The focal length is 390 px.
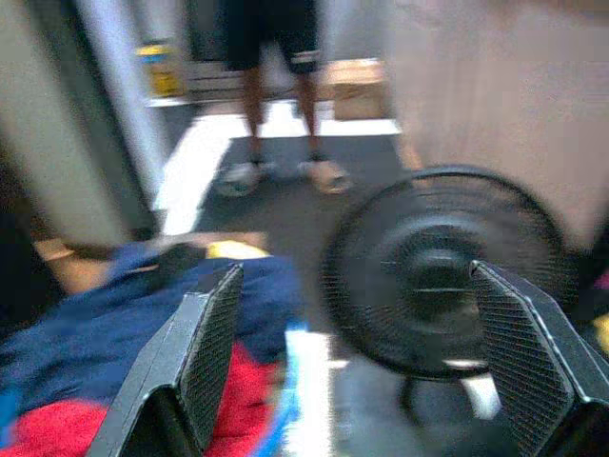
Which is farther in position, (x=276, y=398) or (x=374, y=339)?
(x=374, y=339)

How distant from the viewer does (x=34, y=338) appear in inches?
15.22

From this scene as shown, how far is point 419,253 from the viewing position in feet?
1.56

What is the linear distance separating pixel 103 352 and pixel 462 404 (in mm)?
750

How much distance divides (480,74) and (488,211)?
649mm

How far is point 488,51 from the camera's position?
89.9cm

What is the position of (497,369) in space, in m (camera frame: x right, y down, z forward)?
(0.047, 0.035, 0.096)

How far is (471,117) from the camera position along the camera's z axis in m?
1.01

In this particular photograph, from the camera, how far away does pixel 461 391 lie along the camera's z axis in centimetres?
85.4

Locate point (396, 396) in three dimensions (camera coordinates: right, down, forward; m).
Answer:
(0.193, 0.367, 0.852)

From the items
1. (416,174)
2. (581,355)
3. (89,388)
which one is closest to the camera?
(581,355)

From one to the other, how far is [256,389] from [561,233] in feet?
1.25

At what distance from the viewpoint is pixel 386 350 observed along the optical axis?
52.1 cm

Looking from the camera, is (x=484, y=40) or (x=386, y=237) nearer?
(x=386, y=237)

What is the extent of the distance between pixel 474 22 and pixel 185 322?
3.688 ft

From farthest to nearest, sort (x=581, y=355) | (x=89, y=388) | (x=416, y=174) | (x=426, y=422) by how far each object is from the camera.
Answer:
(x=426, y=422) > (x=416, y=174) > (x=89, y=388) > (x=581, y=355)

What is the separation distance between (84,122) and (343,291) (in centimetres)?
84.2

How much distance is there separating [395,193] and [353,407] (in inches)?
22.56

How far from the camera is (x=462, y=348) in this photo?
0.51m

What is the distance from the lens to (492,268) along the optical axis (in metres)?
0.10

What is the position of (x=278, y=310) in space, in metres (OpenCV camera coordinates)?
(-0.033, 0.088, 0.418)

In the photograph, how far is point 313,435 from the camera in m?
0.58

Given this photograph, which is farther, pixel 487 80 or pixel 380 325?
pixel 487 80
